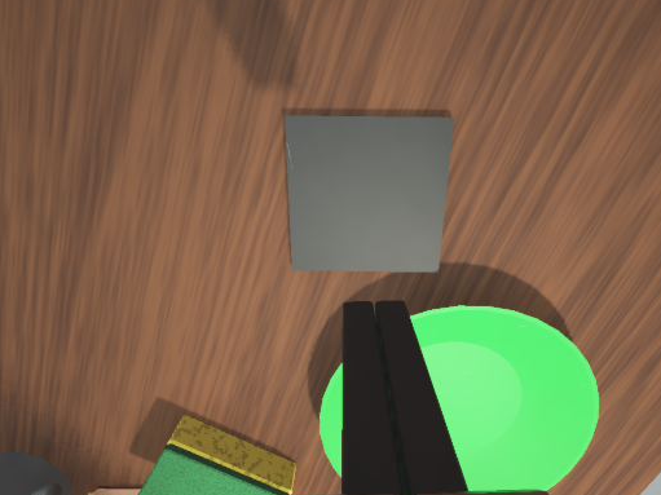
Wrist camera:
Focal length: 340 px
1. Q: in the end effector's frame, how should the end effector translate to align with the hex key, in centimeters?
The move is 20.5 cm left and 22.9 cm down.
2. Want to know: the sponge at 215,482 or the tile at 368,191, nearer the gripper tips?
That's the tile.
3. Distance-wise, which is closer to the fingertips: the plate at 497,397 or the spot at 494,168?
Should be the spot at 494,168.
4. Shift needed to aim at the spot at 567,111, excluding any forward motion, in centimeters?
Move the gripper 11.5 cm right and 7.0 cm up.
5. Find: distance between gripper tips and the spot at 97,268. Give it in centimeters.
I estimate 20.8 cm.
